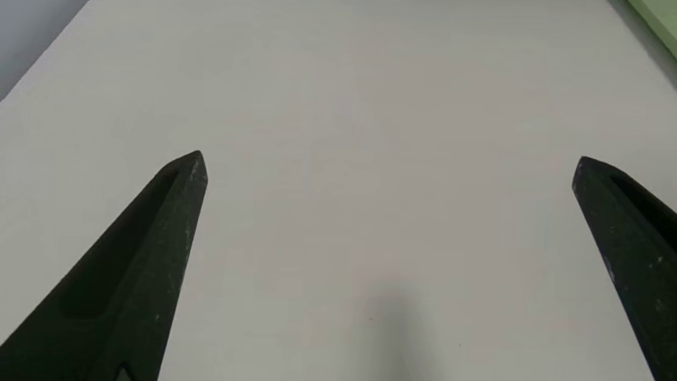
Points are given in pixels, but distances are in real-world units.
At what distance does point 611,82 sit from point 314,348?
0.244 meters

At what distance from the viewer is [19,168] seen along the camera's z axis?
26.4 centimetres

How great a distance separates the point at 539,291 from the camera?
200 mm

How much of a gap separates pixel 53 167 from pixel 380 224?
0.574ft

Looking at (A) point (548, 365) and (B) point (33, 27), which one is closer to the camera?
(A) point (548, 365)

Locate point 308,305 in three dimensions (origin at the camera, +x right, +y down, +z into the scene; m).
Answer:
(-0.012, 0.046, 0.200)

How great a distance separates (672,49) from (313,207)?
25.8cm

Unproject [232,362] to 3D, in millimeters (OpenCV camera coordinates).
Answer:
(-39, 63, 184)

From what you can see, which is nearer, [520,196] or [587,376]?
[587,376]

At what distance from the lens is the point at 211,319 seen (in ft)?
0.647

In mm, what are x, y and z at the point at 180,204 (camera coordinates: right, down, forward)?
(-33, 3, 105)

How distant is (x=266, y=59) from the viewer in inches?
13.05

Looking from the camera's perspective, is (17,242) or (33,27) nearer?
(17,242)

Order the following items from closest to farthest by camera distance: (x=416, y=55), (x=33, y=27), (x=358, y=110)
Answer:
(x=358, y=110) → (x=416, y=55) → (x=33, y=27)

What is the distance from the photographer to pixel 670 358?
0.279 feet

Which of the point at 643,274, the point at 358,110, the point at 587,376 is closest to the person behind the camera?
the point at 643,274

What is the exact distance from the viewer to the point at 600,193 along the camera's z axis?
0.109 meters

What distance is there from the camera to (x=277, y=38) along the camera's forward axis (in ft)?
1.151

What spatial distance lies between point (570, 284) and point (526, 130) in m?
0.100

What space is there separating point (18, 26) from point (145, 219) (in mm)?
334

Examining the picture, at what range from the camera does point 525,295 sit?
7.80 inches

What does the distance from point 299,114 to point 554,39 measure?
0.616ft

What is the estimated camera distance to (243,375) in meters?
0.181
